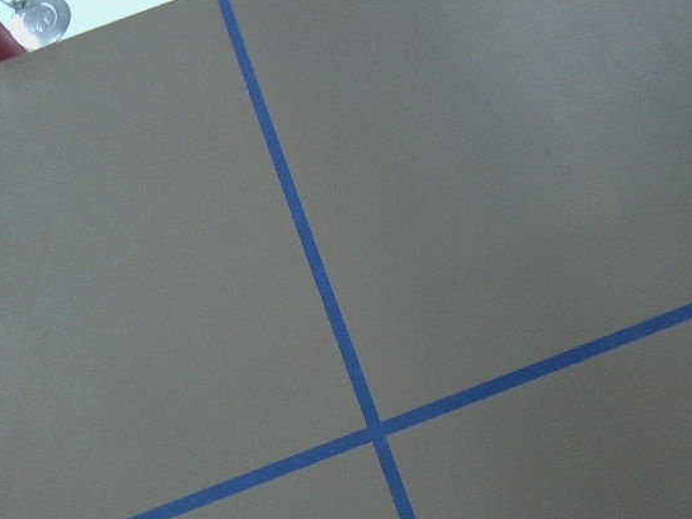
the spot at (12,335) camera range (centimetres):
43.7
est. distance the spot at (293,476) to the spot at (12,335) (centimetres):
23.6
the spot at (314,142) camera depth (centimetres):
46.6
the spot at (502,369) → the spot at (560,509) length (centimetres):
9.6
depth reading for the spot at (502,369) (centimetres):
41.0
